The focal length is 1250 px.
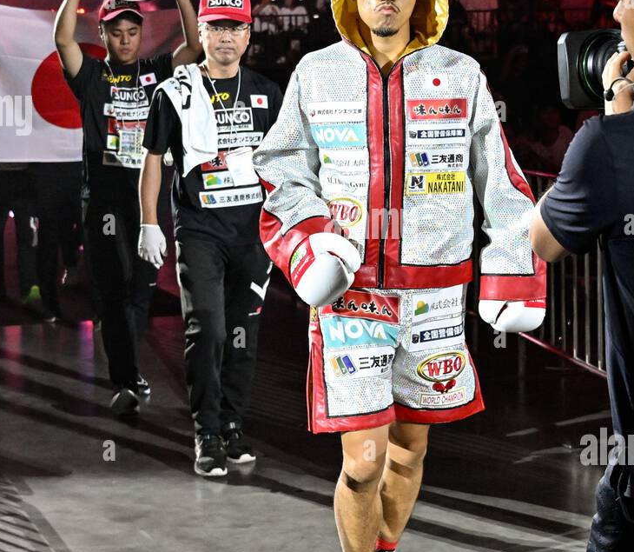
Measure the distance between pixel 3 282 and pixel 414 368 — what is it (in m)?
7.06

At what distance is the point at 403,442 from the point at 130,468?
205 cm

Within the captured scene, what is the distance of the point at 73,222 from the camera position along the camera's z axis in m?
9.59

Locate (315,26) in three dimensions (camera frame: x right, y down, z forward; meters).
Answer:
(-0.01, -2.61, 13.07)

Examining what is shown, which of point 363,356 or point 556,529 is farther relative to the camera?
point 556,529

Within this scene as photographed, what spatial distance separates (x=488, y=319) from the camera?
3.77 meters

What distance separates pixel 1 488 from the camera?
539cm

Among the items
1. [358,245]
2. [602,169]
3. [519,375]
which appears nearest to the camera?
[602,169]

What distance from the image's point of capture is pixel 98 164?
6936 mm

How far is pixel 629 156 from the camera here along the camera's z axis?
2.25 meters

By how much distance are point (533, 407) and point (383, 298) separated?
3020 mm

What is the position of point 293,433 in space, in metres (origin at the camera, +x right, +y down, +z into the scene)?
(-0.12, 0.78, 6.19)

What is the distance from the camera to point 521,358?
719cm

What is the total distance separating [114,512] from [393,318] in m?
1.84

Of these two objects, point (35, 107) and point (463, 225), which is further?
point (35, 107)

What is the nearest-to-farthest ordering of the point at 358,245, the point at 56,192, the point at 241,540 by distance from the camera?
the point at 358,245
the point at 241,540
the point at 56,192

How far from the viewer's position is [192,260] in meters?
5.62

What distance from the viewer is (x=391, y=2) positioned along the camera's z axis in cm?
377

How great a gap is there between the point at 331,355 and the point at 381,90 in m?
0.80

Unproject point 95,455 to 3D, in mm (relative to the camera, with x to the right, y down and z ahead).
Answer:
(-1023, 830, 5834)

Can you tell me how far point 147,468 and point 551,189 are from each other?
364 cm

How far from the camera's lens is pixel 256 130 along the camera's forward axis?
5.66 metres
